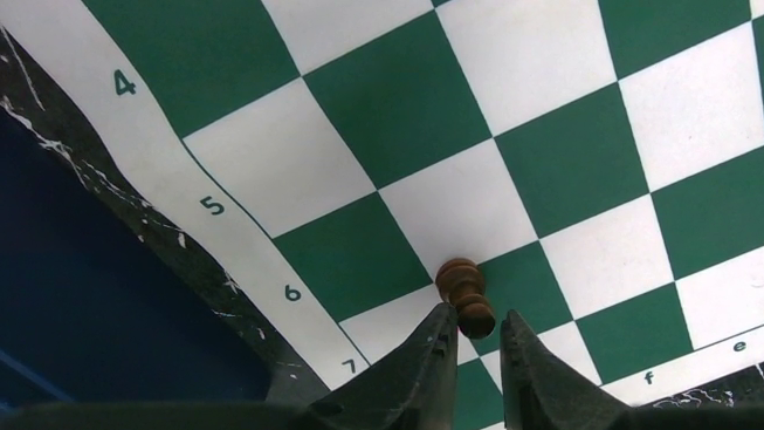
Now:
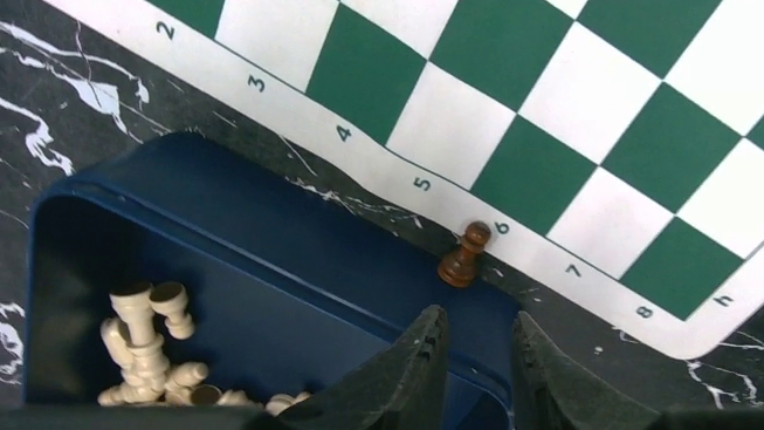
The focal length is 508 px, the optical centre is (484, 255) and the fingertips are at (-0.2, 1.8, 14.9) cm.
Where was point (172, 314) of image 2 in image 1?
out of view
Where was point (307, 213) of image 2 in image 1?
[2, 152]
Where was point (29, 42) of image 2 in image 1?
out of view
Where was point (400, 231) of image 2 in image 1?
[150, 239]
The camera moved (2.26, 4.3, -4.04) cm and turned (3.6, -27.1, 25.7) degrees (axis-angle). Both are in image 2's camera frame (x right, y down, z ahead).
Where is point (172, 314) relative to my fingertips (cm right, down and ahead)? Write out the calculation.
In image 1: out of view, so can't triangulate
Depth by eye ≈ 24.1 cm
Right of the camera ≈ -15.0 cm
Down from the camera ≈ 2.8 cm
Offset = (right, down, depth) - fingertips = (-15.0, 2.8, 24.1) - (-0.2, 1.8, 14.9) = (-14.8, 1.0, 9.2) cm
Between the fingers? no
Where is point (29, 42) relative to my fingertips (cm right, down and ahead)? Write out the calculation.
In image 1: out of view, so can't triangulate
Depth by eye ≈ 19.6 cm
Right of the camera ≈ -17.8 cm
Down from the camera ≈ -8.3 cm
Offset = (right, down, depth) - fingertips = (-17.8, -8.3, 19.6) - (-0.2, 1.8, 14.9) = (-17.6, -10.1, 4.7) cm
Between the fingers? no
